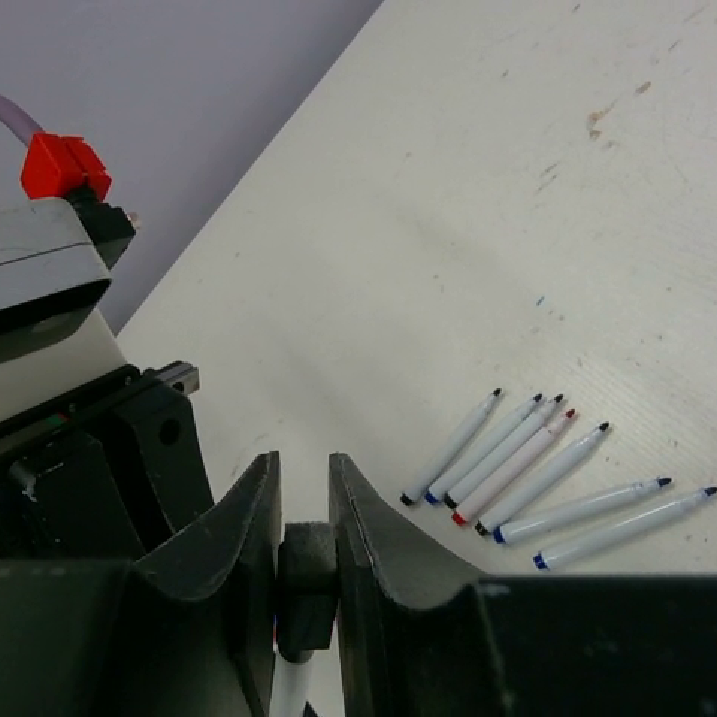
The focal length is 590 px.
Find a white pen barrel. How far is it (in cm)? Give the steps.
Position in the image: (614, 499)
Edge pixels: (495, 538), (659, 483)
Apparent size = sqrt((659 - 495)**2 + (538 - 483)**2) = 173 px
Physical size ~ 8.3 cm
Depth = focal length * physical size / apparent size = 590 * 8.3 / 173 = 28.3 cm
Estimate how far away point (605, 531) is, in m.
0.279
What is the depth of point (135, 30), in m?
0.519
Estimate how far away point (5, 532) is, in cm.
14.8
